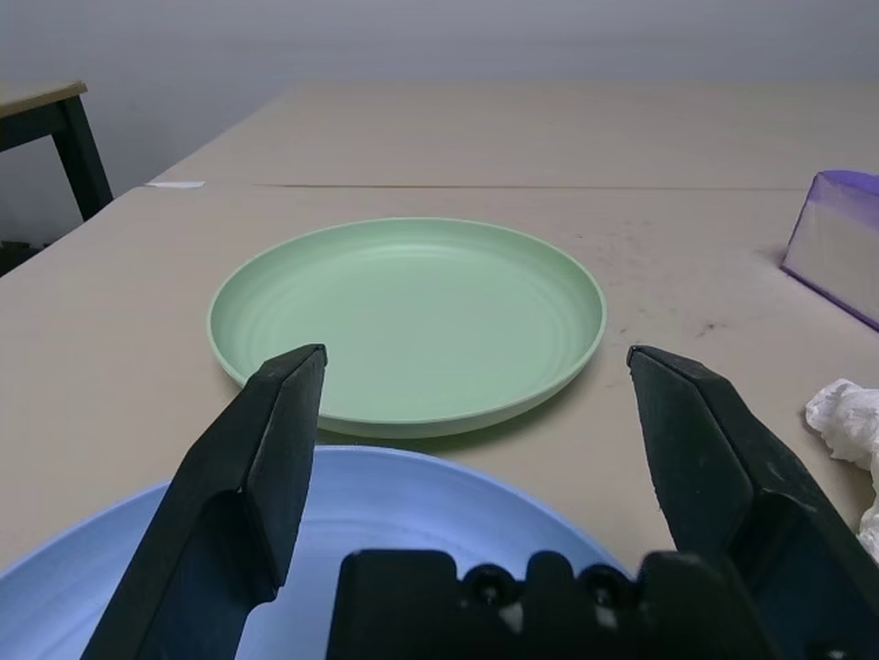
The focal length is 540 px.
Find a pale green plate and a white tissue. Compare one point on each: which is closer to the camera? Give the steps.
Pale green plate: at (453, 323), depth ≈ 28.0 cm
White tissue: at (843, 411), depth ≈ 19.8 cm
Compare the depths: 19.8 < 28.0
Closer to the camera: white tissue
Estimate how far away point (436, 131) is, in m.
0.670
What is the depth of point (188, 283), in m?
0.329
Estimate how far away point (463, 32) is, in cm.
108.8
